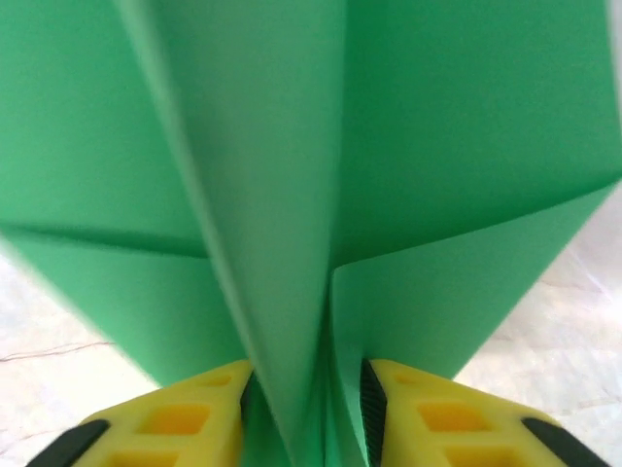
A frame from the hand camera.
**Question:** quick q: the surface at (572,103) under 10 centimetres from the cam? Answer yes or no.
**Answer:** yes

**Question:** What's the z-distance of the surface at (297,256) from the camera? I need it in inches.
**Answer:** 3.0 inches

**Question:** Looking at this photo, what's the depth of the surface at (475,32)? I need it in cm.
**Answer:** 6.7 centimetres

